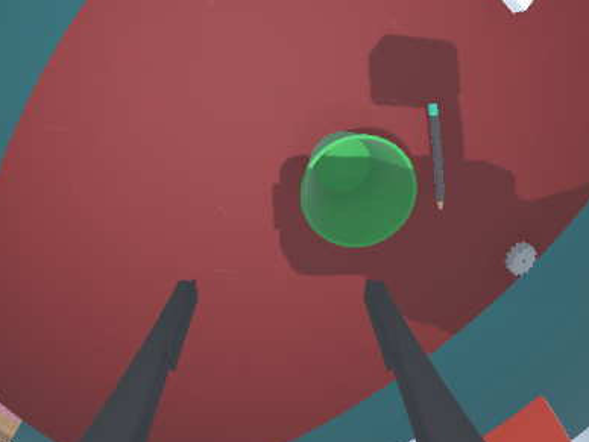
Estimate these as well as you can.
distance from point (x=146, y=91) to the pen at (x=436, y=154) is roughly 11.9in
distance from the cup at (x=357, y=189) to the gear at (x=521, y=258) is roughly 9.8in
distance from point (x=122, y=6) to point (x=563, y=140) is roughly 20.9in
